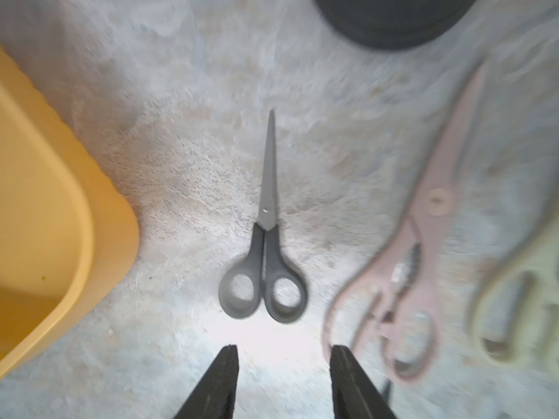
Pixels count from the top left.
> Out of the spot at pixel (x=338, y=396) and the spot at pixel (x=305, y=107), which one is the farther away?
spot at pixel (x=305, y=107)
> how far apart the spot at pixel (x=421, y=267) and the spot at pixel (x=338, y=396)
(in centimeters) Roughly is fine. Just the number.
11
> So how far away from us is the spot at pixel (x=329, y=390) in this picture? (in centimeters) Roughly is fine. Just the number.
17
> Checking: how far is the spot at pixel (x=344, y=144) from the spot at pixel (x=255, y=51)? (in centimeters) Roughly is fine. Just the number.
9
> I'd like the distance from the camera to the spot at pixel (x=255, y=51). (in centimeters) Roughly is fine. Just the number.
17
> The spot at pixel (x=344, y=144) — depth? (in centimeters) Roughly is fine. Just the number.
16
